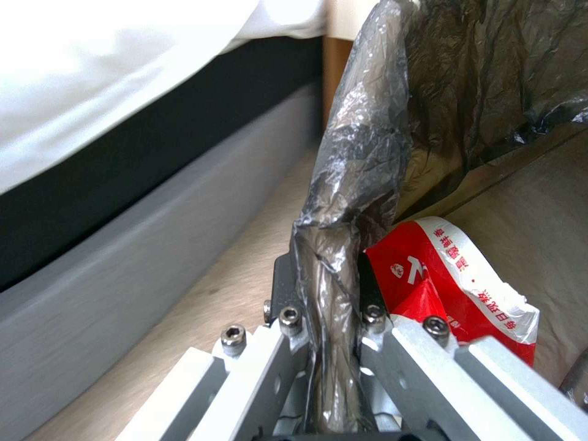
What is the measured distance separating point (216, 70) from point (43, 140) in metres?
0.258

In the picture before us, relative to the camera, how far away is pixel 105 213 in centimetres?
37.2

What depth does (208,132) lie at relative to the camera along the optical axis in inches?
19.48

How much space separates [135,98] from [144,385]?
0.990 feet

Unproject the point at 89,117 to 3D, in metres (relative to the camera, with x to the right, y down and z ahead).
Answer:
(-0.202, -0.078, 0.295)

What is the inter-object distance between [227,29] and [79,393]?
43.3 centimetres

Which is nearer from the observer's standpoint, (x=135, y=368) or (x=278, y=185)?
(x=135, y=368)

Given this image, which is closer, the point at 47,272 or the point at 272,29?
the point at 47,272

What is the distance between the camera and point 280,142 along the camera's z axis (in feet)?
2.274

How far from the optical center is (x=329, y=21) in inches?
23.85

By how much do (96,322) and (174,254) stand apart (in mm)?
127

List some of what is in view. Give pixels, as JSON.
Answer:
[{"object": "red wrapper", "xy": [452, 275]}]

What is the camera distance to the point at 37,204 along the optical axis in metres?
0.296

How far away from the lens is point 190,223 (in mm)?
490

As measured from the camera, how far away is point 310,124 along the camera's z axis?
2.546ft

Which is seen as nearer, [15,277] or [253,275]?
[15,277]

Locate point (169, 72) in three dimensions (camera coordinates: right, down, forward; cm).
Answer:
(-14.7, -13.3, 35.4)

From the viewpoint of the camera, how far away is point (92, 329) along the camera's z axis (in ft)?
1.247
